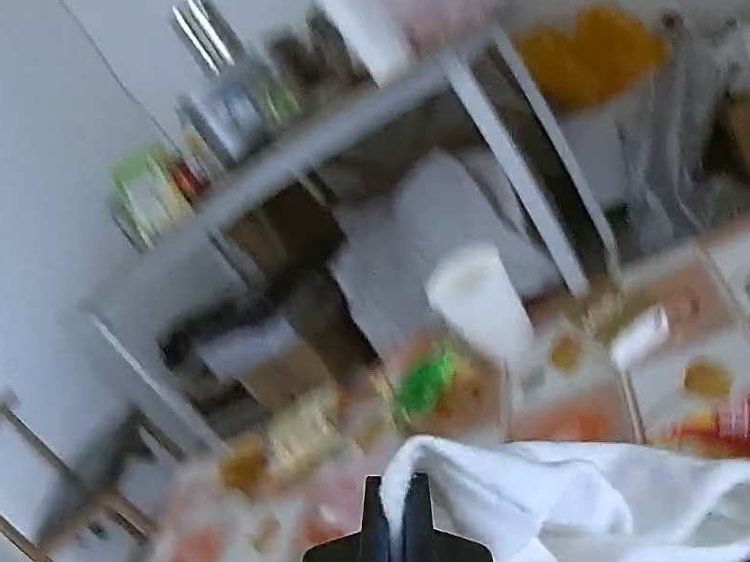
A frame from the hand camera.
Please report the distance between the lens and the white cup. Report lengths in cm. Return JSON.
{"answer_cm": 47.0}
To grasp the white cup, what opening width is needed, in cm? Return JSON.
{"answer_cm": 6.3}
how long is the thing, the white cup
Report lengths in cm. Return JSON.
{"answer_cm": 10.7}
